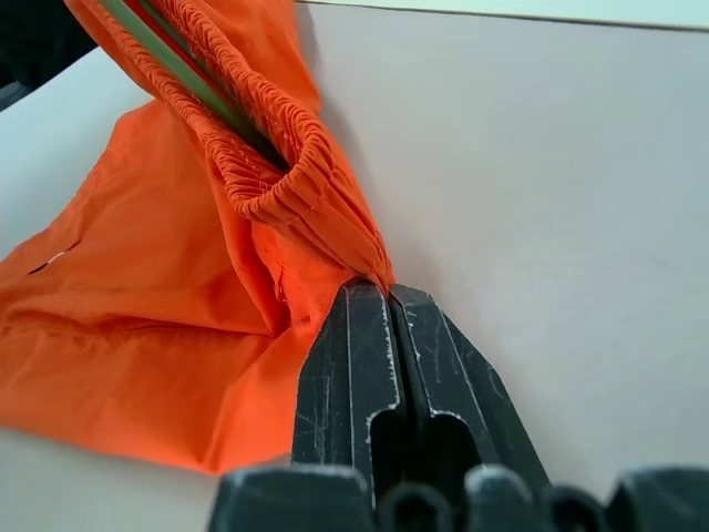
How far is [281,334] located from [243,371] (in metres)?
0.02

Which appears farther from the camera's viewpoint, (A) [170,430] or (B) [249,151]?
(A) [170,430]

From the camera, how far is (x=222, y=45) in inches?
3.95

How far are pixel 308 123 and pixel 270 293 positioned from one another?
0.256 ft

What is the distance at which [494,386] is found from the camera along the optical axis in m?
0.06

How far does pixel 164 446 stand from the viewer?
14.4 cm

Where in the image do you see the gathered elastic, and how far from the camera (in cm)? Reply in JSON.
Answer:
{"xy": [212, 131], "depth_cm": 9.4}

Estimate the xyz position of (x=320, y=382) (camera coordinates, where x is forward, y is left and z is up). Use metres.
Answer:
(0.062, 0.004, -0.017)

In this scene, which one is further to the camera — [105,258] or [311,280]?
[105,258]

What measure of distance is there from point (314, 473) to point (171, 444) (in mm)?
114

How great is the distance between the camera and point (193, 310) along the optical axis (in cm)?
16.9

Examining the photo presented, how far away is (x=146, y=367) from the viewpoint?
16.8cm

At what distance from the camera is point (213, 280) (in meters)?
0.18

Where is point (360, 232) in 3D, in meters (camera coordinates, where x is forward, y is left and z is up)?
(0.083, -0.002, 0.006)

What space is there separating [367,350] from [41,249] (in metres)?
0.26

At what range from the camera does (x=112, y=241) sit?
226 millimetres

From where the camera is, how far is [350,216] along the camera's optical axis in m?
0.08

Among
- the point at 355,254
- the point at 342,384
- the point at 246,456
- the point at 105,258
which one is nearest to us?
the point at 342,384
